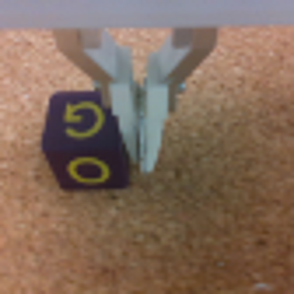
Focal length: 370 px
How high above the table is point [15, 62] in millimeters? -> It's 0 mm up.
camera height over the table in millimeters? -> The camera is at 164 mm.
